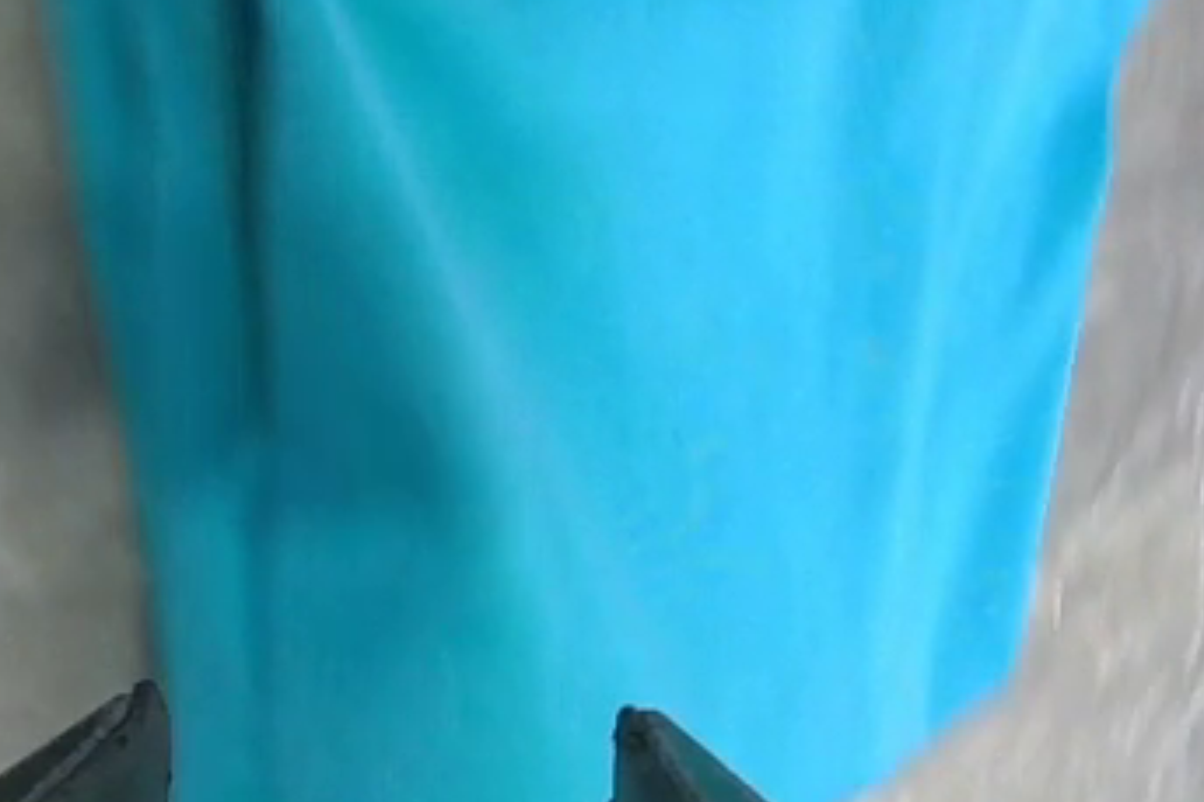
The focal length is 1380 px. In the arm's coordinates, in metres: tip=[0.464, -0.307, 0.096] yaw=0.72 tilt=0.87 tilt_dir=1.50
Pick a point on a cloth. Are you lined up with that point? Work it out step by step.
Cloth: at (593, 236)
Going straight down, the gripper lands at: (75, 561)
Error right in the image ≈ 0.075 m
Error up in the image ≈ 0.046 m
Image right, in the arm's axes = (cos(yaw), sin(yaw)) = (cos(0.72), sin(0.72)) = (0.752, 0.659)
Image up, in the arm's axes = (-sin(yaw), cos(yaw)) = (-0.659, 0.752)
Move = error right * image right + error up * image up = 0.075 * (0.752, 0.659) + 0.046 * (-0.659, 0.752) = (0.026, 0.084) m
Goal = tip + move = (0.464, -0.307) + (0.026, 0.084) = (0.490, -0.223) m
Distance to move = sqrt(0.026^2 + 0.084^2) = 0.088 m
Lined up (within 0.02 m)? 0.088 >= 0.02, so no
